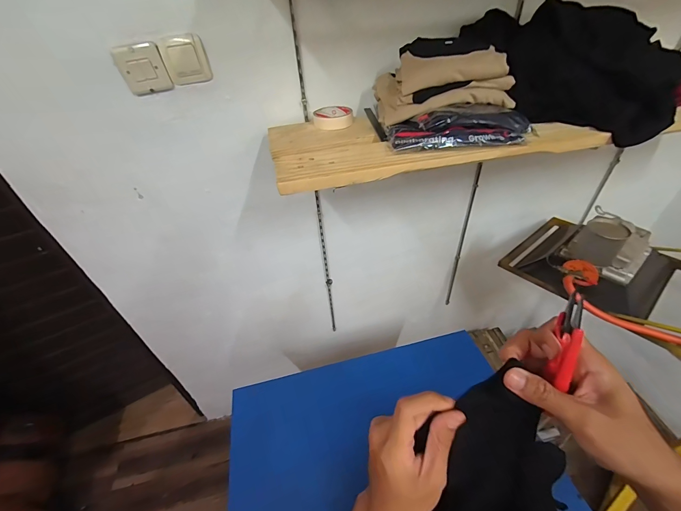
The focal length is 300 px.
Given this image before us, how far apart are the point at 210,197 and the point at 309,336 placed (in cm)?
70.2

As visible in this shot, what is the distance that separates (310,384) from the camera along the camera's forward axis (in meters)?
0.869

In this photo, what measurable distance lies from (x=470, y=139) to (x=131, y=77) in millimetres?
653

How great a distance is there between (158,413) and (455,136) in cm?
196.1

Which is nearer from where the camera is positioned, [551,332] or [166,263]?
[551,332]

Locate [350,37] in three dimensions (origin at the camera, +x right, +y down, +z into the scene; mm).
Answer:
(21, -463, 645)

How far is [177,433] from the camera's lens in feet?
4.970

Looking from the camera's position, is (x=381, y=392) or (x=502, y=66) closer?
(x=502, y=66)

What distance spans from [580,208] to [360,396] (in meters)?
1.016

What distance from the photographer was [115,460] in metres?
1.416

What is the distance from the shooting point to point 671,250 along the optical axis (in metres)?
0.890

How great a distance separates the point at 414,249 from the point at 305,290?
440 mm

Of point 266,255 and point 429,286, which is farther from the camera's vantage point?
point 429,286

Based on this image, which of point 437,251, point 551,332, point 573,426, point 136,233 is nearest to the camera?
point 573,426

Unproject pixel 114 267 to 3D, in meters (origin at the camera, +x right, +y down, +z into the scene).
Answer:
(-0.645, 0.036, 0.869)

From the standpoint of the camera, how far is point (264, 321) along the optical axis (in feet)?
3.907

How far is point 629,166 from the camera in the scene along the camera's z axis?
3.662ft

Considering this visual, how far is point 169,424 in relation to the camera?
1.597 meters

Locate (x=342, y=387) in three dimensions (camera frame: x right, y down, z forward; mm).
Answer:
(7, 391, 897)

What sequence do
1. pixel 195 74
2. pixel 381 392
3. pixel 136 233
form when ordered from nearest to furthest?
pixel 195 74
pixel 136 233
pixel 381 392

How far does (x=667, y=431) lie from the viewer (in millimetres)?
1436

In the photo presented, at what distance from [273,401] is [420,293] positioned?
0.741 meters

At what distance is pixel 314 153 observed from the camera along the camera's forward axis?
1.810 feet
